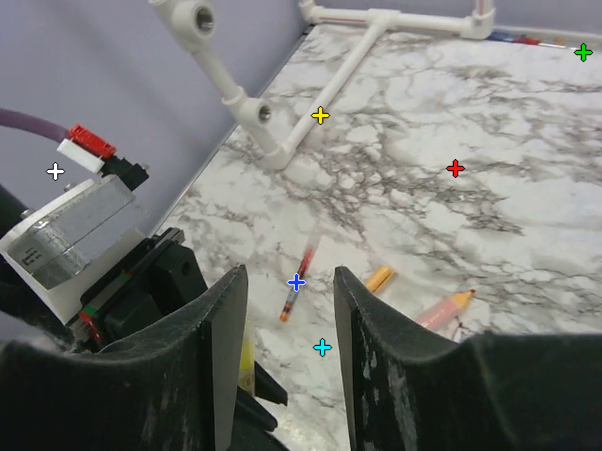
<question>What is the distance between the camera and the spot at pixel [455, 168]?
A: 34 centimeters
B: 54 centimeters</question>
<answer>B</answer>
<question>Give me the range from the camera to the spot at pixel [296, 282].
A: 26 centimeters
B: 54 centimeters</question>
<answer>B</answer>
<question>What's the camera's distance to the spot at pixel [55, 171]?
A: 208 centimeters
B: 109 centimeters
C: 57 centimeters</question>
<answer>C</answer>
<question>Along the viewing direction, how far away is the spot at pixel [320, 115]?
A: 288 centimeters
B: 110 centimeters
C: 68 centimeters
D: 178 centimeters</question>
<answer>C</answer>
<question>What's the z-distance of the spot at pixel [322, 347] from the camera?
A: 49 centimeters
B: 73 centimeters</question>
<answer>A</answer>
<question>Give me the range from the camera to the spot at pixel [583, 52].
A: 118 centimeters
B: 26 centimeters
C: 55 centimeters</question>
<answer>C</answer>
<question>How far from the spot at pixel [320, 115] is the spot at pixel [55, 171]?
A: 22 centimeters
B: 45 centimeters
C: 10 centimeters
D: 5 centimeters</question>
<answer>B</answer>
